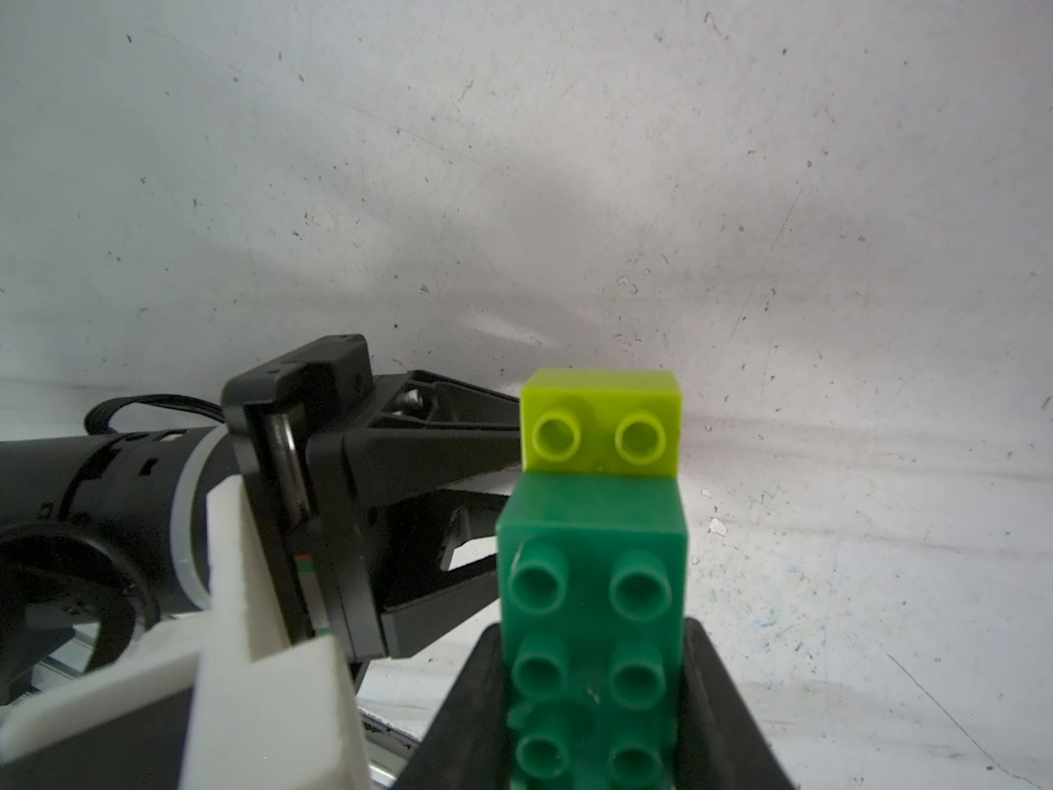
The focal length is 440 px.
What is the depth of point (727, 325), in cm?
16.5
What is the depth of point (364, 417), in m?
0.127
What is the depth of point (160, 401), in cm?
19.7
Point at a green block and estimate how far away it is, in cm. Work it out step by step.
Location: (601, 421)
Edges: (521, 420), (680, 424)
Apparent size = √((680 − 521)² + (424 − 420)²) = 159 px
Actual size ≈ 3.0 cm
Depth = focal length × actual size ÷ apparent size = 440 × 3.0 ÷ 159 = 8.3 cm
